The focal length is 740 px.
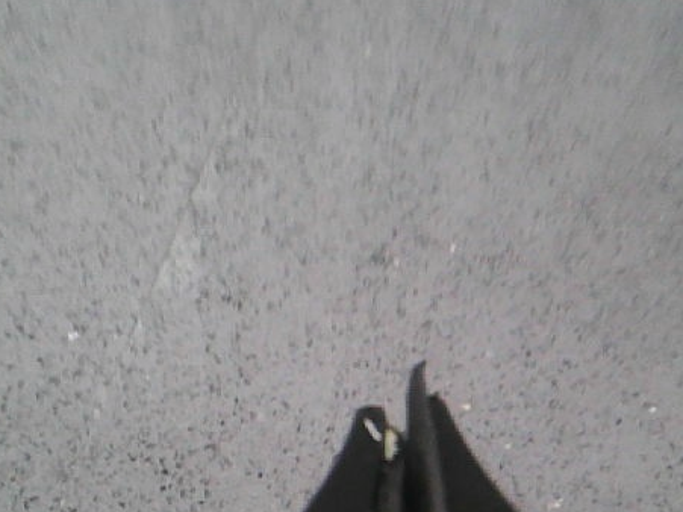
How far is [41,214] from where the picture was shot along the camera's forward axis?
12.30 inches

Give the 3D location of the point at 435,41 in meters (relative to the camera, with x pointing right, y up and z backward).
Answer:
(0.049, 0.112, -0.388)

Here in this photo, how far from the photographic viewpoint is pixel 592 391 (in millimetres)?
280

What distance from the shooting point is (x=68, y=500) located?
250 millimetres

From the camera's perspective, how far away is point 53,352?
279 mm

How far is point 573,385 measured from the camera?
0.922ft

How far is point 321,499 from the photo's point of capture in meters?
0.086

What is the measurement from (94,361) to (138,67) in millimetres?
152

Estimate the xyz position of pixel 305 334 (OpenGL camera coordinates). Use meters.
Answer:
(-0.014, -0.030, -0.288)

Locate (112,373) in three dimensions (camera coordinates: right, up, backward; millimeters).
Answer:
(-82, -42, -275)

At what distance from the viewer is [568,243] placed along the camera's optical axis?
0.319 metres

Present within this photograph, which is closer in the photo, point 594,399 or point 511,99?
point 594,399

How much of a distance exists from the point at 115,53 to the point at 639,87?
26.1cm

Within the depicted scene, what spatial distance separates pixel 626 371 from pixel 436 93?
0.533 feet

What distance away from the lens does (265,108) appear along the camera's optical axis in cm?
35.2

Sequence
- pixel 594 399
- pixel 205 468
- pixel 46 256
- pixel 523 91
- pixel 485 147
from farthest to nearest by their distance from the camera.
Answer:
pixel 523 91 → pixel 485 147 → pixel 46 256 → pixel 594 399 → pixel 205 468

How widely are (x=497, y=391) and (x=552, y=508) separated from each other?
0.045 metres

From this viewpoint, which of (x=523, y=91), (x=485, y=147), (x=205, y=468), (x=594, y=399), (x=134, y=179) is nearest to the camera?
(x=205, y=468)

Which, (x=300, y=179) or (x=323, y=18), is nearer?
(x=300, y=179)

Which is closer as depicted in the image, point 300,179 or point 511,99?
point 300,179

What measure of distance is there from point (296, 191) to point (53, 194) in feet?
0.325

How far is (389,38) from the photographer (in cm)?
38.6

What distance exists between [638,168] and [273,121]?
0.567 feet
